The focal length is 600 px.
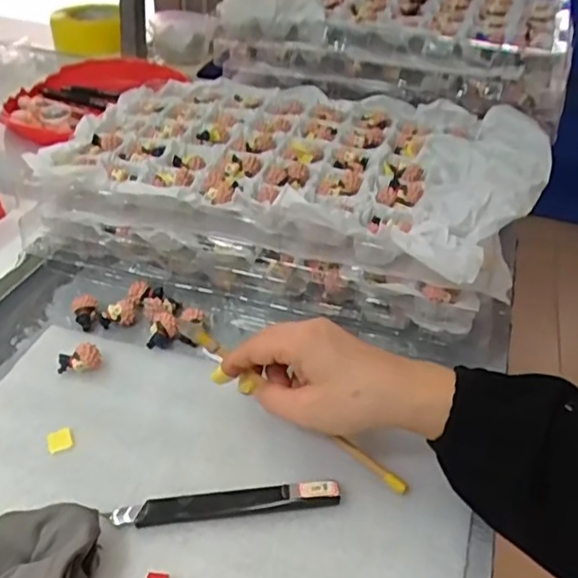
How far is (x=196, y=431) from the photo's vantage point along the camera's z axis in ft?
1.365

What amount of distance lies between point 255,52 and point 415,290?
483 millimetres

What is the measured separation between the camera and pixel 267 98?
0.700m

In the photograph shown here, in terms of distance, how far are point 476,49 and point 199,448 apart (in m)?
0.555

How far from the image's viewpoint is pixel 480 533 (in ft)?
1.193

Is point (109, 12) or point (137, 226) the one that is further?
point (109, 12)

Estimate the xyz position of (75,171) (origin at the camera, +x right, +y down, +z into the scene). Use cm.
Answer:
(-18.7, -10.3, 52.9)

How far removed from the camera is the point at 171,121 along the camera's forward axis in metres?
0.633

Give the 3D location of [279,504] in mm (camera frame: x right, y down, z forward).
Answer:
(-5, 129, 363)

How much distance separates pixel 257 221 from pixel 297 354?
154 millimetres

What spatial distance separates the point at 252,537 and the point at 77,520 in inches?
3.93

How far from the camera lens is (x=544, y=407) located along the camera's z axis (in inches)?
13.82

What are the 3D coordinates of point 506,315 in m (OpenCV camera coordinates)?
(0.169, 0.021, 0.468)

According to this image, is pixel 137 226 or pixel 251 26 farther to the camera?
pixel 251 26

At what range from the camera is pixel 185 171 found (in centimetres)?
53.1

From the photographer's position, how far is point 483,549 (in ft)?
1.173

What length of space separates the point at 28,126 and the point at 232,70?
0.279 meters

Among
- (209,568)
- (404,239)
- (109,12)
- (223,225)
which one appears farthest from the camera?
(109,12)

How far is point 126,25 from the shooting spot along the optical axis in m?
1.049

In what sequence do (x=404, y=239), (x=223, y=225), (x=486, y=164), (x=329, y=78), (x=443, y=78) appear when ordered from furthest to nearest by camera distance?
(x=329, y=78)
(x=443, y=78)
(x=486, y=164)
(x=223, y=225)
(x=404, y=239)

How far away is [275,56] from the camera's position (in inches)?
31.23

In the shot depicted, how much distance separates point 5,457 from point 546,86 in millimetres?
655

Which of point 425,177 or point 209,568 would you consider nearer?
point 209,568
